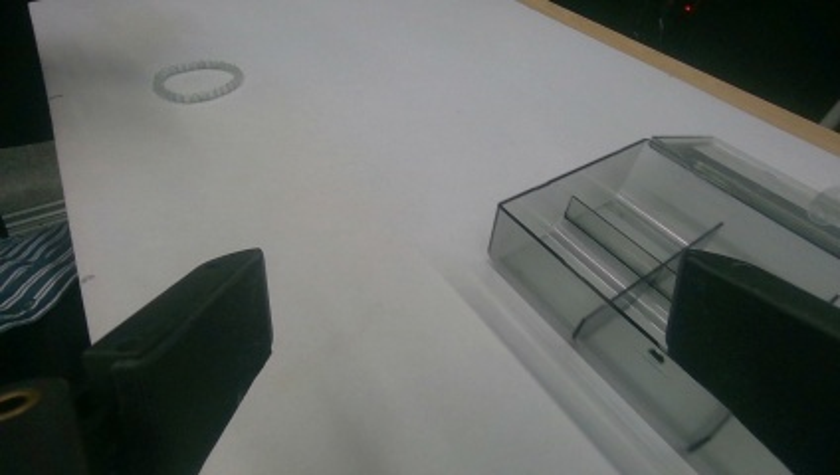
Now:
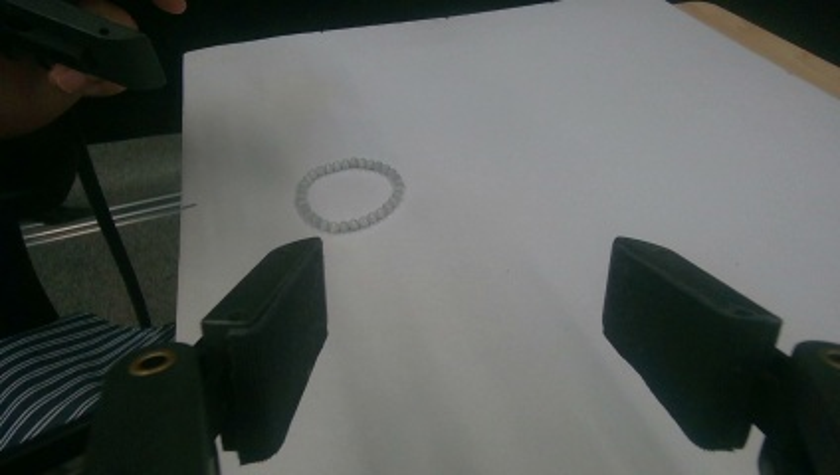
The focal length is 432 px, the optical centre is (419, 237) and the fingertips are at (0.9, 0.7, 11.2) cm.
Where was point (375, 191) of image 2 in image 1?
[220, 79]
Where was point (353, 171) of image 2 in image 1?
[201, 70]
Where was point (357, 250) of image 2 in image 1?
[209, 113]
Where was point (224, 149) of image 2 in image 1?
[82, 64]
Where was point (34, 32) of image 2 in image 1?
out of view
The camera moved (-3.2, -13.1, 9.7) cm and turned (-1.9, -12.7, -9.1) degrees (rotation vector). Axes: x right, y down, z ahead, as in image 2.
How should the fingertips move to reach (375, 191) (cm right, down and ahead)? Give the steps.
In image 1: (220, 79)
Lens distortion: small
Corrected for the turn = (220, 79) rotated by (1.9, 12.7, 9.1) degrees = (351, 53)
Parallax in y = 53 - 191 = -138 px
Pixels from centre = 53 - 237 = -184 px
Depth = (focal length * move down - pixels from centre * move ahead) / parallax = (432 * (-13.1) - (-184) * 9.7) / (-138) = (-5659.2 - (-1784.8)) / (-138) = -3874.4 / (-138) = 28.1 cm
Right of the camera = (x - centre x) * depth / focal length = (375 - 419) * 28.1 / 432 = -2.9 cm
Down from the camera = (y - centre y) * depth / focal length = (191 - 237) * 28.1 / 432 = -3.0 cm
From the fingertips = (right, down, depth) - fingertips = (-2.9, -3.0, 28.1) - (0.9, 0.7, 11.2) = (-3.8, -3.7, 16.9) cm
Would the fingertips close on that exact spot? no
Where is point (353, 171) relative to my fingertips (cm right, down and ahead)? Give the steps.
In image 1: (201, 70)
Lens distortion: small
Corrected for the turn = (201, 70) rotated by (1.9, 12.7, 9.1) degrees = (336, 43)
Parallax in y = 43 - 171 = -128 px
Pixels from centre = 43 - 237 = -194 px
Depth = (focal length * move down - pixels from centre * move ahead) / parallax = (432 * (-13.1) - (-194) * 9.7) / (-128) = (-5659.2 - (-1881.8)) / (-128) = -3777.4 / (-128) = 29.5 cm
Right of the camera = (x - centre x) * depth / focal length = (353 - 419) * 29.5 / 432 = -4.5 cm
Down from the camera = (y - centre y) * depth / focal length = (171 - 237) * 29.5 / 432 = -4.5 cm
From the fingertips = (right, down, depth) - fingertips = (-4.5, -4.5, 29.5) - (0.9, 0.7, 11.2) = (-5.4, -5.2, 18.3) cm
Would the fingertips close on that exact spot? no
